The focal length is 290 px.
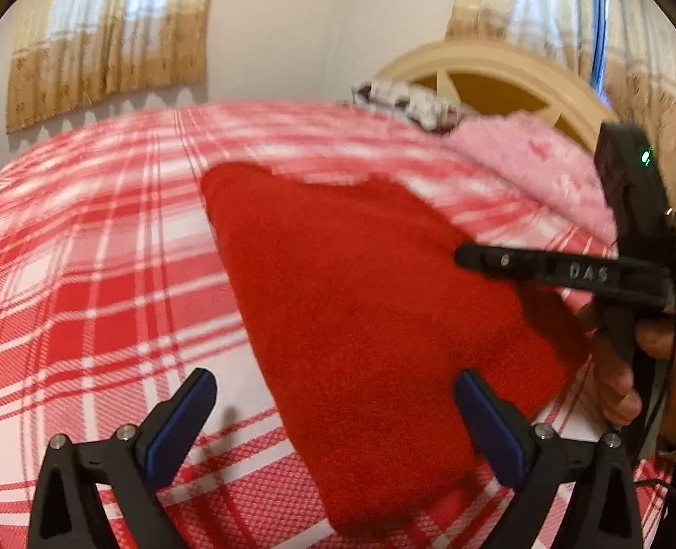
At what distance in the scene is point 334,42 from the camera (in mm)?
1506

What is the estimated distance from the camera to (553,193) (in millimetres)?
461

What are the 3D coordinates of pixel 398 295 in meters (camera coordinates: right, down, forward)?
(0.034, 0.012, 0.157)

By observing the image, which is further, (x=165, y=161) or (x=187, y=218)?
(x=165, y=161)

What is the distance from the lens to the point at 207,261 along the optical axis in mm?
183

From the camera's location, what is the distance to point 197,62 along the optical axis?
115.9cm

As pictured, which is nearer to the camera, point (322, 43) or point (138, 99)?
point (138, 99)

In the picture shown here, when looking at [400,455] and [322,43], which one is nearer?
[400,455]

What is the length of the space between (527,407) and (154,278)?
240 millimetres

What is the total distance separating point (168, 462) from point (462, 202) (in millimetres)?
395

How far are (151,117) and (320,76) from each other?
4.820ft

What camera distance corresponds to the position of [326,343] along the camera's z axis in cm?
12.4

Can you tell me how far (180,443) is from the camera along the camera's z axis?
69 millimetres

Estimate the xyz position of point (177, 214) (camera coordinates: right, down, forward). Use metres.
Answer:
(-0.141, -0.054, 0.221)

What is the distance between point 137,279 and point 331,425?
0.503 feet

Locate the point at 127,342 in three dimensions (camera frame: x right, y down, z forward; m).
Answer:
(-0.113, 0.035, 0.120)

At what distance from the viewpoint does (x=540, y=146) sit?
0.533 meters

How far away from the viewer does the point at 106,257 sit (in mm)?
163

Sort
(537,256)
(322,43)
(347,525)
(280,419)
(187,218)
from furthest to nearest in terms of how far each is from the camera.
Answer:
(322,43), (187,218), (537,256), (280,419), (347,525)

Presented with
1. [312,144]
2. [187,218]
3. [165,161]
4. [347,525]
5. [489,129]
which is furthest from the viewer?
[489,129]

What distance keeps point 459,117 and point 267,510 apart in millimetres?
1098

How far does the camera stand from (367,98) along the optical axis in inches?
40.22
